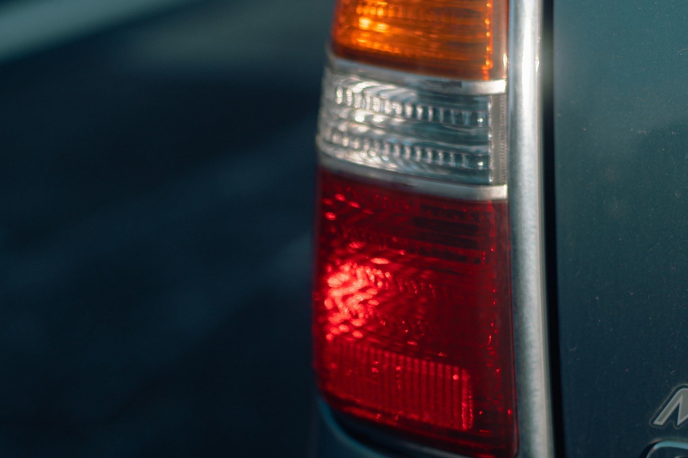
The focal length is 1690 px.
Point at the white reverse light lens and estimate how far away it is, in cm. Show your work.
Location: (409, 126)
Edge pixels: (322, 108), (498, 141)
Size in the image = sqrt((498 - 322)^2 + (141 - 108)^2) = 179 px
Actual size ≈ 8.4 cm
Depth = focal length * actual size / size in the image = 1690 * 8.4 / 179 = 79.3 cm
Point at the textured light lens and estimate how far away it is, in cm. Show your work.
Location: (416, 316)
Edge pixels: (362, 181), (467, 456)
Size in the image = sqrt((467 - 362)^2 + (456 - 181)^2) = 294 px
Actual size ≈ 14.2 cm
Depth = focal length * actual size / size in the image = 1690 * 14.2 / 294 = 81.6 cm
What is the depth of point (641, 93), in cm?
75.2
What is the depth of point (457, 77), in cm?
77.5
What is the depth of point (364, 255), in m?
0.824
